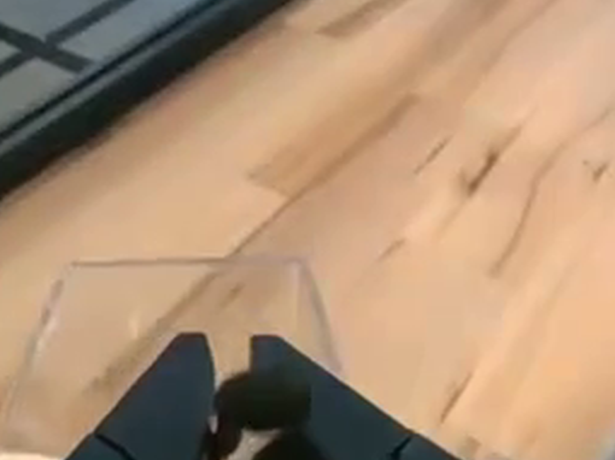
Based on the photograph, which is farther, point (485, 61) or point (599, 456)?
point (485, 61)

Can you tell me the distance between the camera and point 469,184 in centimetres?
31.7

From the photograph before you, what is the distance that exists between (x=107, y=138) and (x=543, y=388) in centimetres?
20.1

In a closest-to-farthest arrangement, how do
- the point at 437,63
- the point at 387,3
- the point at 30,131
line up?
the point at 30,131, the point at 437,63, the point at 387,3

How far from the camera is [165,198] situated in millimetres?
307

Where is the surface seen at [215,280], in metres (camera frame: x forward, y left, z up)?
(0.274, 0.033, -0.018)

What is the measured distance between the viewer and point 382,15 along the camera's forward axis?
41.9 centimetres

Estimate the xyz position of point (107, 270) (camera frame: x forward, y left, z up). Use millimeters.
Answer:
(275, 73, -15)

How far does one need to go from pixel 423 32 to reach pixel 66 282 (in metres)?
0.228

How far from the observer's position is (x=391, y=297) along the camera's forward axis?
0.271m

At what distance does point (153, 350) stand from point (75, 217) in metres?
0.076

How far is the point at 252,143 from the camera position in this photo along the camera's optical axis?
1.101 ft

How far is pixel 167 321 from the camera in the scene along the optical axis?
10.18 inches

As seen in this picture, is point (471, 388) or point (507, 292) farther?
point (507, 292)

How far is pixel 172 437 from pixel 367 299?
200 mm

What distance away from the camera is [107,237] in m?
0.289

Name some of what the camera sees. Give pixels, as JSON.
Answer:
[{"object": "thin dark brush handle", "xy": [225, 434]}]

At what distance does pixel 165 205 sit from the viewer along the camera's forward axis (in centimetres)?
30.3
